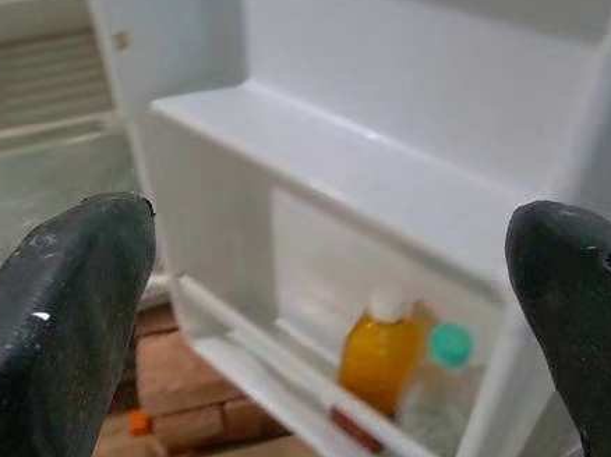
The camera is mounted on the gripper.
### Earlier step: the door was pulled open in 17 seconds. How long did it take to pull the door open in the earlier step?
17 seconds

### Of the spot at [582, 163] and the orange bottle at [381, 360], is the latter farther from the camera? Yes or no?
yes

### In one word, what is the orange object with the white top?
Bottle

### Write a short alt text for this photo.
Two dark gripper fingers in front of an open white fridge door with an orange bottle and a clear bottle on its lower shelf.

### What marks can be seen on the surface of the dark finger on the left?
Small pale specks and scuffs

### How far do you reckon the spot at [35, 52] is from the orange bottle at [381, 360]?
Best guess: 0.67 metres.

